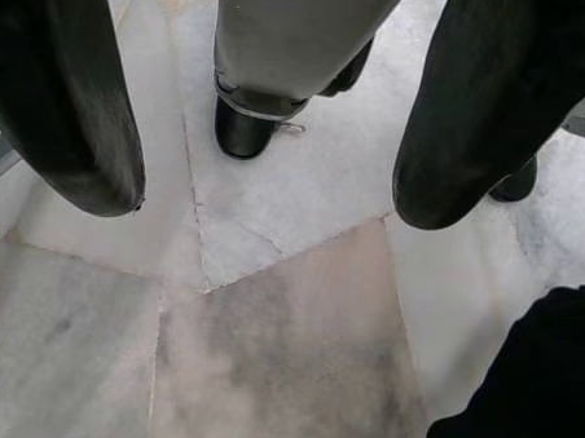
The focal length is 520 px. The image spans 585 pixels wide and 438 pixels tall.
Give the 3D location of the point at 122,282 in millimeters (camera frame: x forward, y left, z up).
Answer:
(605, 203, -75)

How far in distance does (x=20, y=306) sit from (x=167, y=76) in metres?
0.324

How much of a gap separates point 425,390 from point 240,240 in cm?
29.8

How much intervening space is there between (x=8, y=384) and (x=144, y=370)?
0.524 feet

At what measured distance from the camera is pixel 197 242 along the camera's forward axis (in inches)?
24.39

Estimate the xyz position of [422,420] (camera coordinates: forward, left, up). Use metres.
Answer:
(0.646, -0.163, -0.253)

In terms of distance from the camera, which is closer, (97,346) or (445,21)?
(445,21)

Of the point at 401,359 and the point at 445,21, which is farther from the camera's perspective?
the point at 401,359

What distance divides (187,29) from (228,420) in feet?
1.554

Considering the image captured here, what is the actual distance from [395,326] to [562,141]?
0.318 metres

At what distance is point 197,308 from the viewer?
0.616 m

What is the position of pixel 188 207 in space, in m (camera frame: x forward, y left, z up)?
(0.620, 0.125, 0.014)

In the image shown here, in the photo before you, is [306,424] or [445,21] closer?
[445,21]

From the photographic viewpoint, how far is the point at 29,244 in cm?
59.3

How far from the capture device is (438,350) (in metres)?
0.652

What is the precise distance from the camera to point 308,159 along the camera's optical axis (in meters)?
0.641

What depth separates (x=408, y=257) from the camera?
0.652 meters

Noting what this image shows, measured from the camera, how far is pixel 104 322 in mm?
600

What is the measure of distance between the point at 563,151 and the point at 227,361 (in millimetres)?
499

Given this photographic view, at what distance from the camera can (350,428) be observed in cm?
63.5

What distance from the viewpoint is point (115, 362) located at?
0.600 meters
